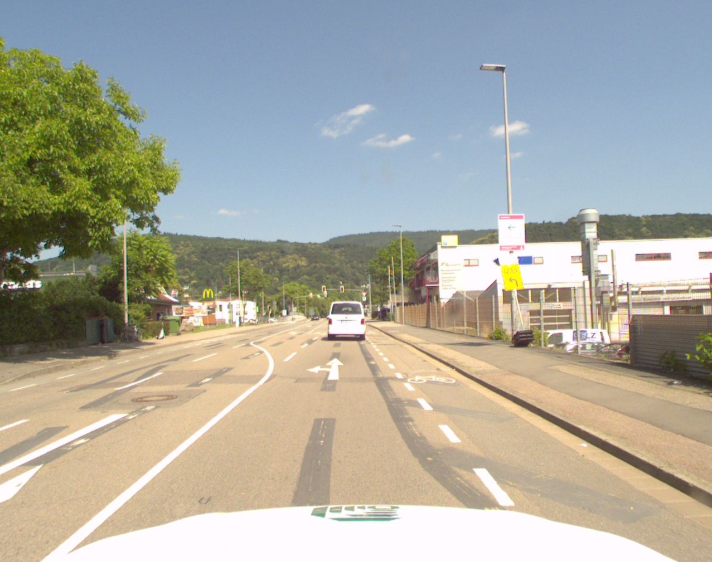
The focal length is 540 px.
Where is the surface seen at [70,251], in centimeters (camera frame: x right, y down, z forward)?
(-1171, -119, 2203)

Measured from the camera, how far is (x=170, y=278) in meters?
36.7

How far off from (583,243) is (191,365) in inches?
1223

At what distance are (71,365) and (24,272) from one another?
26.6 ft

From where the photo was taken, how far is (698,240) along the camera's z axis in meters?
65.2

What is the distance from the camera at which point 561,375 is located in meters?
11.0

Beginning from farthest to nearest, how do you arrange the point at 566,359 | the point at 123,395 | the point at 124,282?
the point at 124,282 > the point at 566,359 > the point at 123,395

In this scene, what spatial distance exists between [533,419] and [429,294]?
6548cm

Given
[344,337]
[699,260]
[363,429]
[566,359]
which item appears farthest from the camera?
[699,260]

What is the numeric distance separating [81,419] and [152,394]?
2772mm

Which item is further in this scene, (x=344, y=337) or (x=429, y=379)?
(x=344, y=337)

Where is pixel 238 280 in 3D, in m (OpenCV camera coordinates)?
(-15.36, -0.04, 70.15)

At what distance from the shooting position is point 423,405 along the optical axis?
8938mm

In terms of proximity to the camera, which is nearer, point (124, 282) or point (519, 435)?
point (519, 435)

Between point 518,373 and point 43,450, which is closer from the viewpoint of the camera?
point 43,450

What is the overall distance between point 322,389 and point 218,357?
32.8 ft

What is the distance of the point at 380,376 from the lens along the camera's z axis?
43.3ft

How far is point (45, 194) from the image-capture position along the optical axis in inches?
617

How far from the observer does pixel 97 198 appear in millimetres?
17825

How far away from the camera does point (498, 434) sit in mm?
6843

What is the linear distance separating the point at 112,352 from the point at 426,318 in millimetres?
20619

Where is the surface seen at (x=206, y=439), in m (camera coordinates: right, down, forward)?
(-1.83, 1.91, 6.51)

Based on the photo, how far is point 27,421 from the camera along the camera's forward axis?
8252 millimetres
